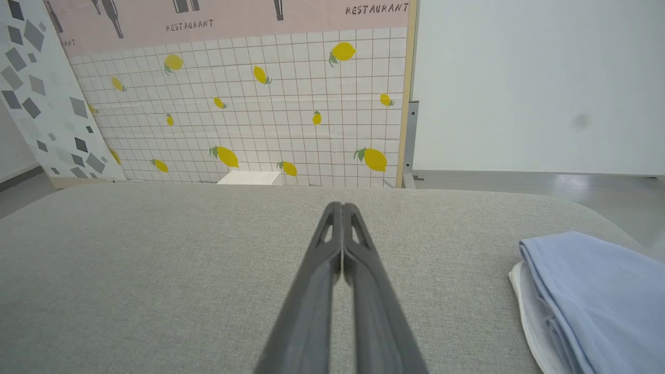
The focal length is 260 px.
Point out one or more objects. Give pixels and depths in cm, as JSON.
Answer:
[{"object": "garment", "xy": [597, 296], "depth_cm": 20.3}]

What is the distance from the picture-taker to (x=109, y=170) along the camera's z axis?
1205mm

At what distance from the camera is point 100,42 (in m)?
0.884

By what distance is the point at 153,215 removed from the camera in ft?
1.320

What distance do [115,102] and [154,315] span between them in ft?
3.708

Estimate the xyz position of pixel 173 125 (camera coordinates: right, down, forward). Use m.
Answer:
(-0.635, -0.241, 1.013)

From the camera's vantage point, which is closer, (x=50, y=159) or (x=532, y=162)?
(x=532, y=162)

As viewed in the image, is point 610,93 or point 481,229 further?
point 610,93

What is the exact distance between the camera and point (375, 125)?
0.875m

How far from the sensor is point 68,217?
1.373ft

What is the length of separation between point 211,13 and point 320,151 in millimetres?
556

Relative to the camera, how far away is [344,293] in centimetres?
25.1

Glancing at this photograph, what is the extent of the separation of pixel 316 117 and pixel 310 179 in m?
0.242

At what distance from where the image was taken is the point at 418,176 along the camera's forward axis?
113.1 cm

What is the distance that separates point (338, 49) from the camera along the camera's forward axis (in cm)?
78.2

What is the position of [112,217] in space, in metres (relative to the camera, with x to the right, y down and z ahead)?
(-0.358, 0.051, 0.406)

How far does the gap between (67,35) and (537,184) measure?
1.923 metres

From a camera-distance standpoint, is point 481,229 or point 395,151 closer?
point 481,229
